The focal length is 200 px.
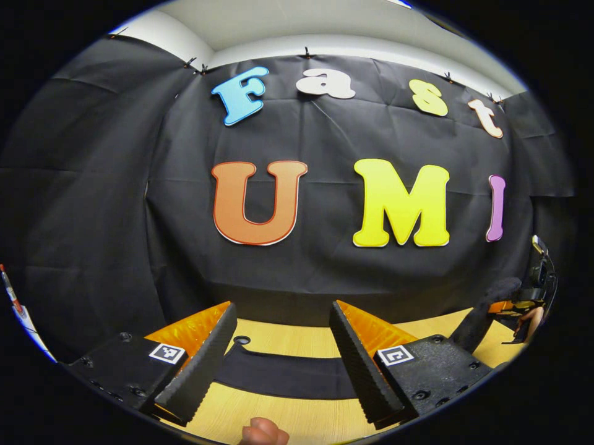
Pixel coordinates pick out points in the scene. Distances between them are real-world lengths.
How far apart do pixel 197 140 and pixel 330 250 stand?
26.72 inches

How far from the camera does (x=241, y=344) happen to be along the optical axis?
52.7 cm

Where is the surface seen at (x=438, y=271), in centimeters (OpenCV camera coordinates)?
(51.7, 19.8, 56.8)

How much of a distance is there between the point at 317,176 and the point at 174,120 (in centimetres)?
69.4

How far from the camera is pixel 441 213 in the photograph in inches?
22.61

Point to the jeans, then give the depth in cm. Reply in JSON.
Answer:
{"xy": [285, 373], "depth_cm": 40.3}

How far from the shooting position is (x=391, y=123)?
23.92 inches

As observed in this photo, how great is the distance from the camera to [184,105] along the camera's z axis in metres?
0.650

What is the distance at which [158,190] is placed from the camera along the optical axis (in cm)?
63.6

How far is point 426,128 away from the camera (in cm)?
59.2

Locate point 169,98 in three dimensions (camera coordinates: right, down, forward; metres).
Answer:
(-0.618, -0.703, 0.636)

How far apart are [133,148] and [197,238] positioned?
0.509 meters

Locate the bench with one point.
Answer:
(298,420)

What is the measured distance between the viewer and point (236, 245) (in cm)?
63.7

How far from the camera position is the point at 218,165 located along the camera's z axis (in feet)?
2.076

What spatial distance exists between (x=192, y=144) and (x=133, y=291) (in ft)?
2.245
